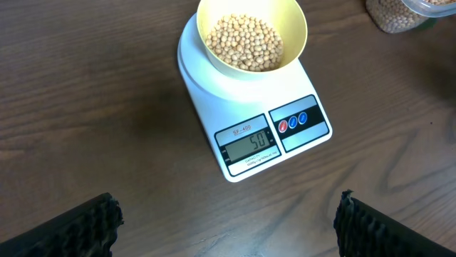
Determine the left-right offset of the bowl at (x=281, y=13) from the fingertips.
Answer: Around 6.1 cm right.
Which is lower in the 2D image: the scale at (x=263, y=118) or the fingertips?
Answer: In the 2D image, the fingertips appear lower than the scale at (x=263, y=118).
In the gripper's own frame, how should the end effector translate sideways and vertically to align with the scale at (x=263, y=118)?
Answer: Go 4.1 cm right and 4.0 cm down.
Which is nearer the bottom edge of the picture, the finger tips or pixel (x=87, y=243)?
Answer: Pixel (x=87, y=243) is nearer the bottom of the picture than the finger tips.
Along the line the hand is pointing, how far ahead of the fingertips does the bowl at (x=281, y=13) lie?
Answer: Estimated 23.5 cm.
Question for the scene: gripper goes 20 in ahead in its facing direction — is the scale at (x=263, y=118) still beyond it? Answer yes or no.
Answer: No
